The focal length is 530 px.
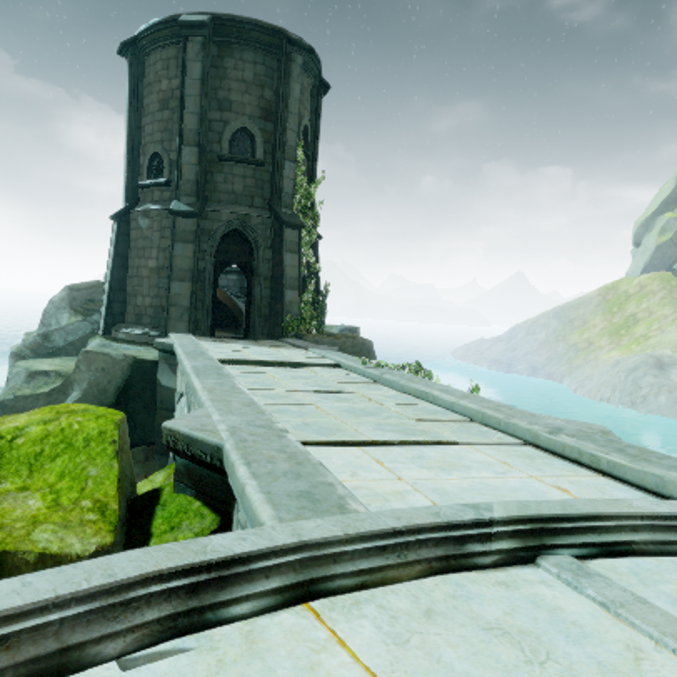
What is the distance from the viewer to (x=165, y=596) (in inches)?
82.5

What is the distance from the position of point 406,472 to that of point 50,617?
3375 millimetres

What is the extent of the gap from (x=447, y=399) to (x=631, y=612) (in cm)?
524

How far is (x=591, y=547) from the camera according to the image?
10.6ft

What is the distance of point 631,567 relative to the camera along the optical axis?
3.12 m

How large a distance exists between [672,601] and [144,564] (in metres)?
2.57

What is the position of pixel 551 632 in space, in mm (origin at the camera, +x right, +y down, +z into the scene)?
(903, 1279, 2369)

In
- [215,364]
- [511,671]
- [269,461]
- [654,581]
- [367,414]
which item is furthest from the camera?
[215,364]

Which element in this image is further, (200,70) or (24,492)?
(200,70)

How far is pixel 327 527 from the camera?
275 centimetres

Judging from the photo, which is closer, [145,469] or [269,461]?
[269,461]

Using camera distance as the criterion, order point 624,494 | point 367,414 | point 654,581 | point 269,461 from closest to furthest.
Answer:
point 654,581
point 269,461
point 624,494
point 367,414

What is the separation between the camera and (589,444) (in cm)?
553

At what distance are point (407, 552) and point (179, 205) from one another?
613 inches

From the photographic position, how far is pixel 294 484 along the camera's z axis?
137 inches

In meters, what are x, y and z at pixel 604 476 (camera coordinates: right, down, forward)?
(2.46, 1.31, 5.28)

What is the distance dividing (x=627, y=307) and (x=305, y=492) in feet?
219

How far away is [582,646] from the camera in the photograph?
230 cm

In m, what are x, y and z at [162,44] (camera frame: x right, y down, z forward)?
(-5.74, -9.41, 17.02)

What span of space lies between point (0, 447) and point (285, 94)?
15711mm

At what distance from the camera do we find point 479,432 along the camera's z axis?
655cm

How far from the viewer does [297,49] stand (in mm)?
17319

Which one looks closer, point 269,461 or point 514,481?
point 269,461
